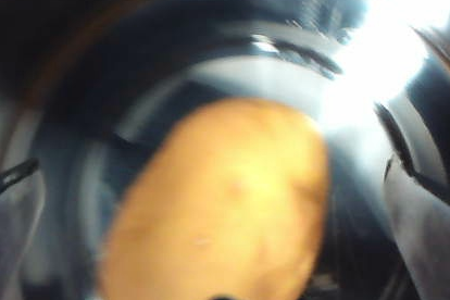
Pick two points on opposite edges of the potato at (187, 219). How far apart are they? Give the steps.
Real span ~ 6.0 cm
Opposite edges: (114, 219), (324, 219)
Span in the image = 324 - 114 = 210 px
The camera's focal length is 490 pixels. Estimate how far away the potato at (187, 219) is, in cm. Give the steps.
Depth = focal length * real span / span in the image = 490 * 6.0 / 210 = 14.0 cm
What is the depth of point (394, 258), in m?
0.17
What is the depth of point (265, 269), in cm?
12.6
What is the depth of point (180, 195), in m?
0.13
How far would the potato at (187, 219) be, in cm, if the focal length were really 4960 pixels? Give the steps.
Depth = focal length * real span / span in the image = 4960 * 6.0 / 210 = 141.7 cm
